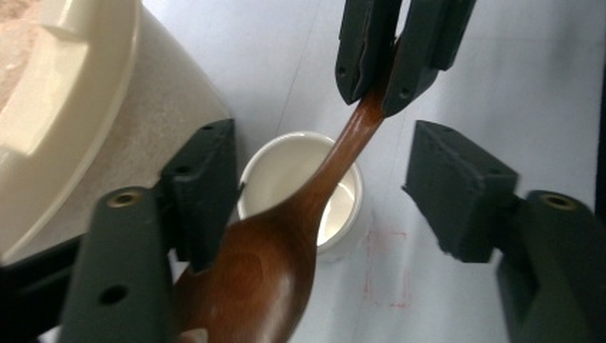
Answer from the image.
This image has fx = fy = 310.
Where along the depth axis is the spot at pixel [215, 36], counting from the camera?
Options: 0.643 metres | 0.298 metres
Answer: 0.298 metres
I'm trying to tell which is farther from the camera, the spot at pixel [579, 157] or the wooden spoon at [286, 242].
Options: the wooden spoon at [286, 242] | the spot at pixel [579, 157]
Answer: the spot at pixel [579, 157]
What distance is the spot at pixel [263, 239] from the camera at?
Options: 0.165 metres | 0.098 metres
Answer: 0.098 metres
